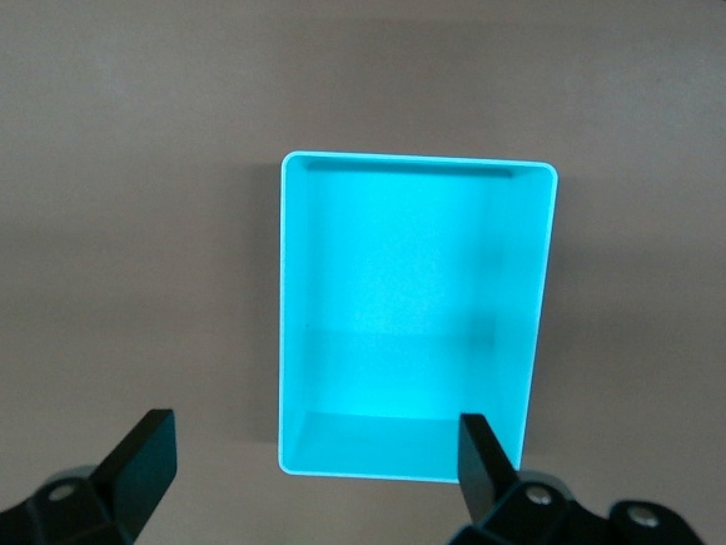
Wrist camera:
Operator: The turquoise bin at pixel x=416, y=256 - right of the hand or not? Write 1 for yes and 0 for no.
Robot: 1
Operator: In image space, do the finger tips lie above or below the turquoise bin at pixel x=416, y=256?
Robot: below
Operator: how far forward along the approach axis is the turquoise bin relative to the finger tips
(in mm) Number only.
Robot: 372
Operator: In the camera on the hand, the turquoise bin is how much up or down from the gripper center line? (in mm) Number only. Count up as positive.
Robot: +6
